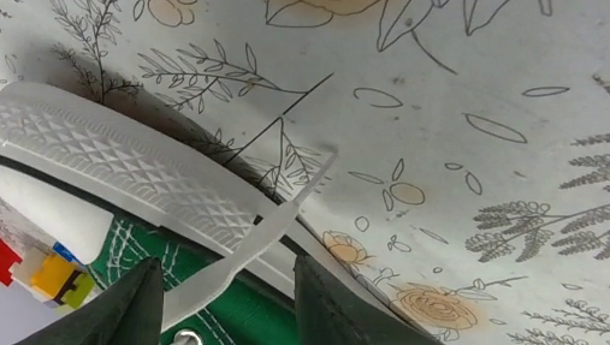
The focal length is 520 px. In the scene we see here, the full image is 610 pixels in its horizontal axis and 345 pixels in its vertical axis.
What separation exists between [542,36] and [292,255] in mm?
102

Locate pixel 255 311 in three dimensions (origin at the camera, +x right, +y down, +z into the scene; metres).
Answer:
(-0.016, 0.045, 0.164)

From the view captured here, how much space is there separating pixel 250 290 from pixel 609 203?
3.83 inches

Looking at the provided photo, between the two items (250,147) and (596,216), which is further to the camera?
(250,147)

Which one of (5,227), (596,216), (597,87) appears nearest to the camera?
(597,87)

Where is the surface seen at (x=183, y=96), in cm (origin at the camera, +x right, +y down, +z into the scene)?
(-3.6, -2.2, 15.0)

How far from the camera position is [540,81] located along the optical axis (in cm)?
10.0

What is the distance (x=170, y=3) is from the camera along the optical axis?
0.399 feet

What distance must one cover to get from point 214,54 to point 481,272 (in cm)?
9.7

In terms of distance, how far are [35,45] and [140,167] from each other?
58 millimetres

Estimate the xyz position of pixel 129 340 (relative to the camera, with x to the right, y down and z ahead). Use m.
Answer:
(-0.033, 0.032, 0.093)

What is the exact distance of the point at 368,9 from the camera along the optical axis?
0.335ft

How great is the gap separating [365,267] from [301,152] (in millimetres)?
59

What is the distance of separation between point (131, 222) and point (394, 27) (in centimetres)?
9.2

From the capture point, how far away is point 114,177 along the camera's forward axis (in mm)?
145

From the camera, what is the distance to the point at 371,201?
0.152 meters

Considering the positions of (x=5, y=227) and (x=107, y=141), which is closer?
(x=107, y=141)

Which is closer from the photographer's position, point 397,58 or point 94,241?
point 397,58

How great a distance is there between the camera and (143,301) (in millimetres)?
107

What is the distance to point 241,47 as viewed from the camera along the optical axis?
12.4cm

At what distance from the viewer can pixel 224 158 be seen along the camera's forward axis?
6.61 inches

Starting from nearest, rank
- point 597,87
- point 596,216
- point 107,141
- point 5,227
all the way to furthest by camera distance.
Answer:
point 597,87
point 596,216
point 107,141
point 5,227

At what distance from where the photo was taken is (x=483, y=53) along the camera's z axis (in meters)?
0.100
